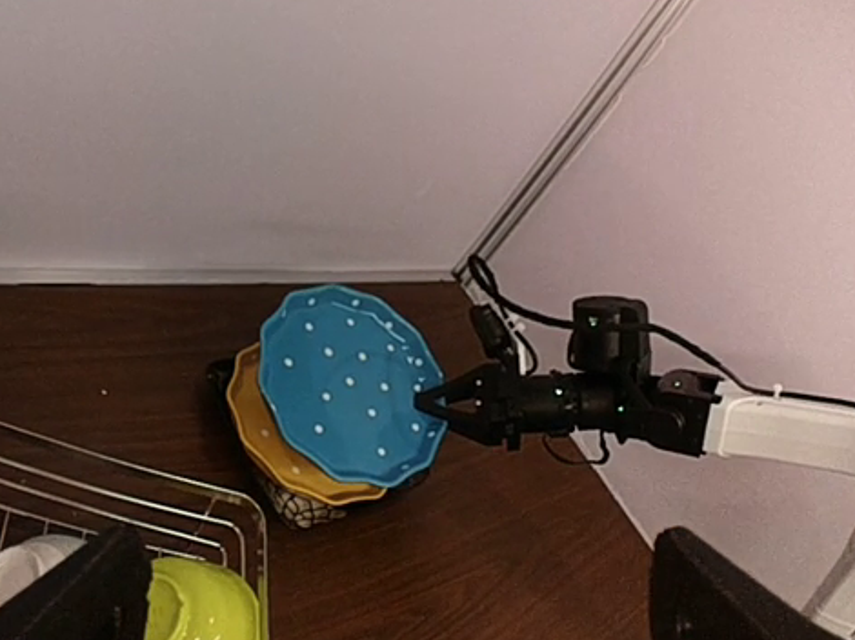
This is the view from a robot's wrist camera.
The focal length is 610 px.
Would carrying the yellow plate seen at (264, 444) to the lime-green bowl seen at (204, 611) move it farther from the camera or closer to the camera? Closer.
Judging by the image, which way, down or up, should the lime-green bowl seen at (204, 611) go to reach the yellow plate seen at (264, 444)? Up.
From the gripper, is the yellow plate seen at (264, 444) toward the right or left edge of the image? Left.
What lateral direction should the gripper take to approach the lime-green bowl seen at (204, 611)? Left.
